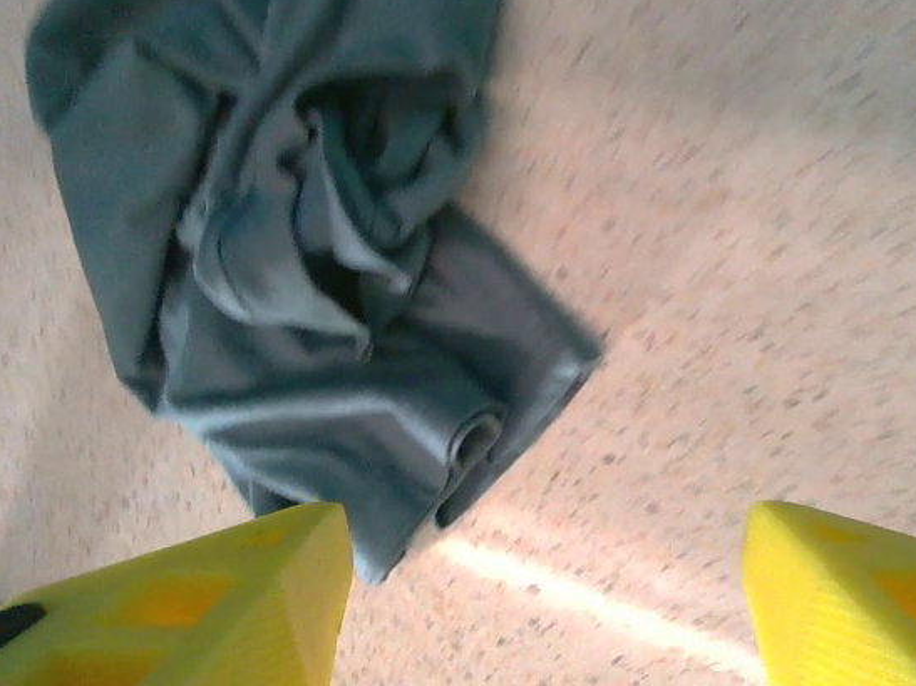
> How far to the left or right of where the gripper is pointing is the grey fabric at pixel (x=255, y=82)? No need to be exact. Answer in a sentence.
The lateral move that lines the hand up with the grey fabric is 11 cm to the left.
> The grey fabric — how far ahead of the fingertips along the approach axis? No need to be exact. Answer in a sentence.
Measured along the approach axis, the fingertips are short of the grey fabric by 19 cm.
